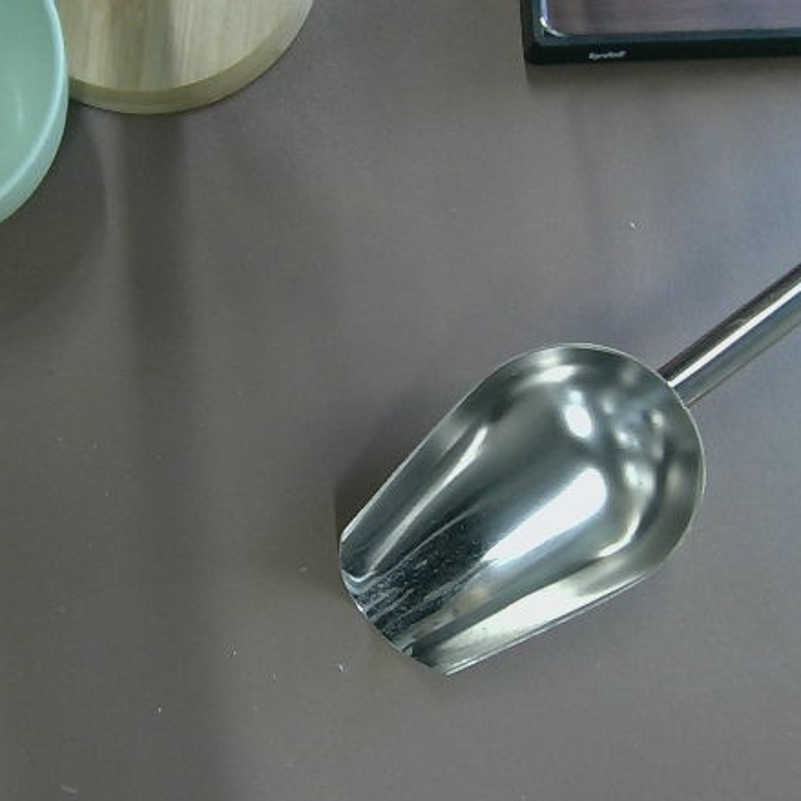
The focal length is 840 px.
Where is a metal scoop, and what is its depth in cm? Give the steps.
Position in the image: (557, 484)
Edges: (544, 349), (697, 503)
Size in pixels = sqrt((697 - 544)**2 + (503 - 349)**2) = 217 px
Physical size ~ 8.3 cm
Depth = focal length * physical size / size in pixels = 840 * 8.3 / 217 = 32.1 cm
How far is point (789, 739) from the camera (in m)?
0.36
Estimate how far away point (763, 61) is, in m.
0.38
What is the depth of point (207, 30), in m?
0.35
